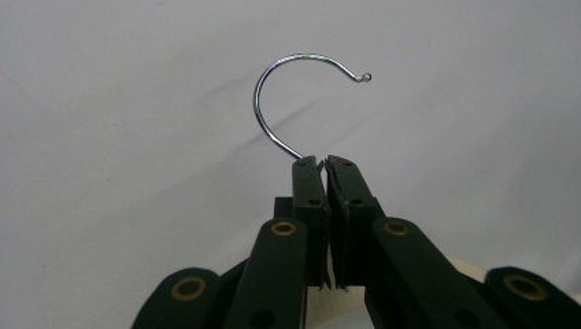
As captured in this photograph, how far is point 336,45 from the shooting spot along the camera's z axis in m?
0.188

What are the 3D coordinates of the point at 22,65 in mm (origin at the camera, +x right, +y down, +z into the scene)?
(-131, -48, 144)

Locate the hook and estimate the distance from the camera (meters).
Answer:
[256, 98], 0.160 meters

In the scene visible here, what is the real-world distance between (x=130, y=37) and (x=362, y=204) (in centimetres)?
15.7

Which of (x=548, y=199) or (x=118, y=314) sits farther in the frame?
(x=548, y=199)

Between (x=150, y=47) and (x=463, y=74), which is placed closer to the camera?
(x=150, y=47)

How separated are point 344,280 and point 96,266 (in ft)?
0.314

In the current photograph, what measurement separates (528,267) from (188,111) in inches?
7.31

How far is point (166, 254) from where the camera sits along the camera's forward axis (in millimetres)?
120

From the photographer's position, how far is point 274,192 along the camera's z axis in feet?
0.457

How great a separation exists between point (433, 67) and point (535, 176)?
8.9 centimetres

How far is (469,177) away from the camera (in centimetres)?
16.3

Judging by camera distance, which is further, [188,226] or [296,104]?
[296,104]

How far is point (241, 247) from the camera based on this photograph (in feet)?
0.415

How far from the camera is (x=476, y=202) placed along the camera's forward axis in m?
0.157

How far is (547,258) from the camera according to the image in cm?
15.0

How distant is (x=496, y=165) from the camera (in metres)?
0.170

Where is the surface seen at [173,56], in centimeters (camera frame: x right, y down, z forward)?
(-6.4, -5.9, 16.1)
